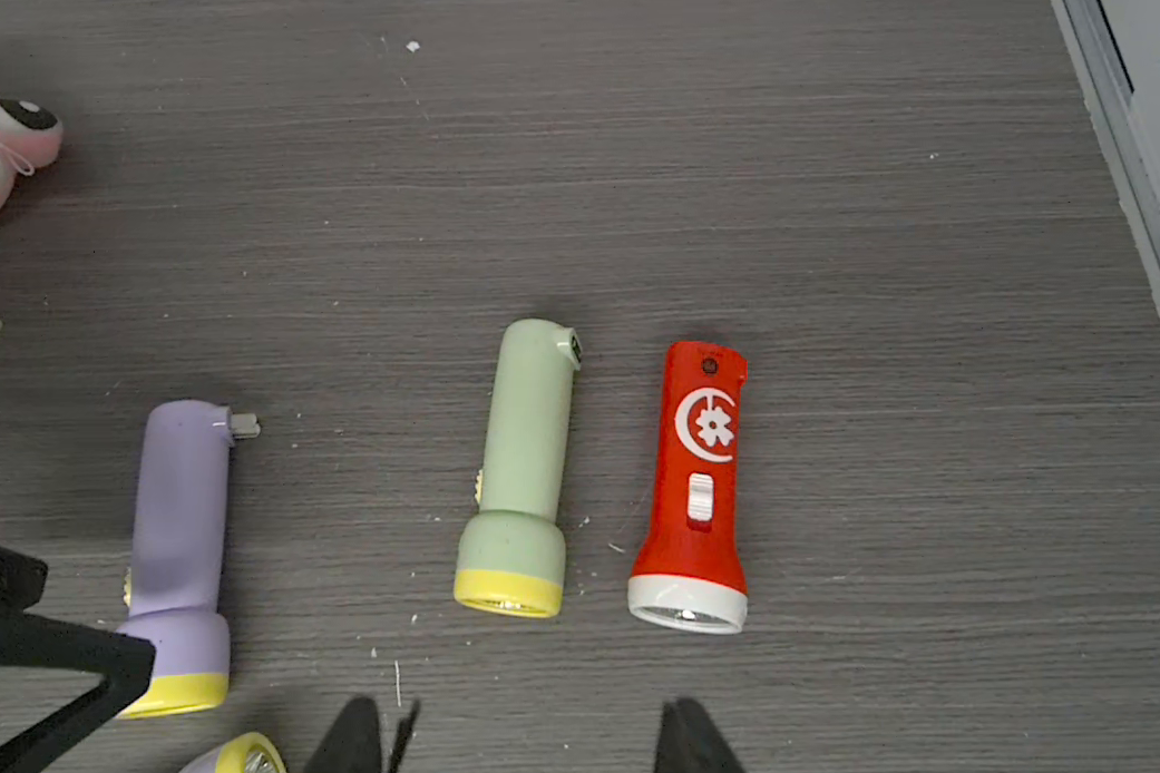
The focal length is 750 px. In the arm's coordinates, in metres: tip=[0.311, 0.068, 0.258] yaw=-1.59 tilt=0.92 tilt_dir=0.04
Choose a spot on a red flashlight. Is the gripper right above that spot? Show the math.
Red flashlight: at (683, 585)
Spot straight below the gripper: (577, 707)
Gap right in the picture ≈ 0.042 m
Gap up in the picture ≈ 0.041 m
Picture right, in the arm's axes = (cos(yaw), sin(yaw)) = (cos(-1.59), sin(-1.59)) = (-0.019, -1.000)
Picture up, in the arm's axes = (-sin(yaw), cos(yaw)) = (1.000, -0.019)
Move = gap right × picture right + gap up × picture up = 0.042 × (-0.019, -1.000) + 0.041 × (1.000, -0.019) = (0.040, -0.043) m
Target = tip + move = (0.311, 0.068) + (0.040, -0.043) = (0.351, 0.025) m
Distance to move = √(0.040² + (-0.043)²) = 0.059 m
Lined up (within 0.02 m)? 0.059 ≥ 0.02, so no
